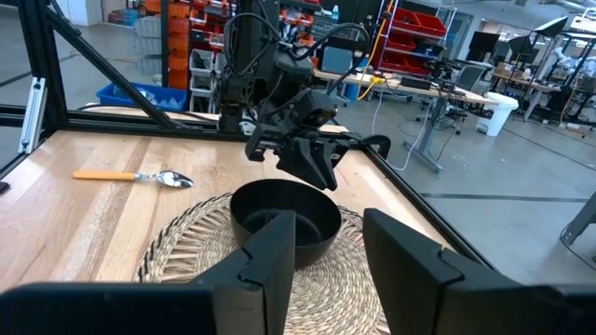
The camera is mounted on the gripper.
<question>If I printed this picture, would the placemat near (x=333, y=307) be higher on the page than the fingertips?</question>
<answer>No.</answer>
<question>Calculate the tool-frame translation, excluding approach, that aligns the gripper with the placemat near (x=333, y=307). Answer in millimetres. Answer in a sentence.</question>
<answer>The alignment correction needed for the placemat near (x=333, y=307) in the end effector's frame is 31 millimetres right and 230 millimetres down.</answer>
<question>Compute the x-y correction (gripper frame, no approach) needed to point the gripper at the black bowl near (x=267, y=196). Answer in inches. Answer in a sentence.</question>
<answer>To center the black bowl near (x=267, y=196) on the tool axis, the gripper moves 2.5 inches left and 6.3 inches down.</answer>
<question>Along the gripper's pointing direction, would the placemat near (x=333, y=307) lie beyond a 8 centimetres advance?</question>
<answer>Yes.</answer>
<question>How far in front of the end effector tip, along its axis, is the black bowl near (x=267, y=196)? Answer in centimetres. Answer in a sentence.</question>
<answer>In the pointing direction, the distance still to close between the jaws and the black bowl near (x=267, y=196) is 34.9 centimetres.</answer>
